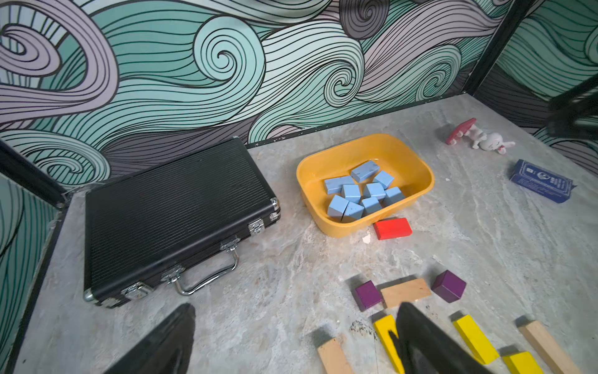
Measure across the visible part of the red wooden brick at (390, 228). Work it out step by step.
Actual size: about 6.5 cm
Edge pixels: (375, 231), (410, 226)
Size in the image = sqrt((410 - 375)^2 + (231 - 226)^2) = 35 px
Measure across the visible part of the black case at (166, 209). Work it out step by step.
Actual size: about 20.0 cm
Edge pixels: (151, 167), (187, 268)
Size in the image = sqrt((187 - 151)^2 + (268 - 167)^2) = 107 px
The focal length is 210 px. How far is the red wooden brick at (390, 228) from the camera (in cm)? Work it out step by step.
Distance from the camera = focal length * actual size / size in the image = 210 * 6.5 / 35 = 39.0 cm
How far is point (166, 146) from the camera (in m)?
0.502
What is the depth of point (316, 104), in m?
0.576
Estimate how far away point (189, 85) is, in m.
0.433
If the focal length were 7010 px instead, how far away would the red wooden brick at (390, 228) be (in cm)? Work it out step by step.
Distance from the camera = focal length * actual size / size in the image = 7010 * 6.5 / 35 = 1301.9 cm
